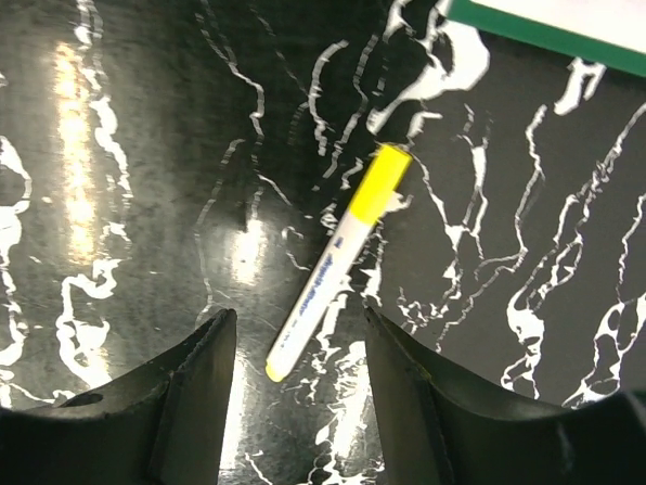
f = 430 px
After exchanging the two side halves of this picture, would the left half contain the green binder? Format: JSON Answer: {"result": "yes"}
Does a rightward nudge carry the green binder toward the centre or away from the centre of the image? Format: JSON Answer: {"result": "away from the centre"}
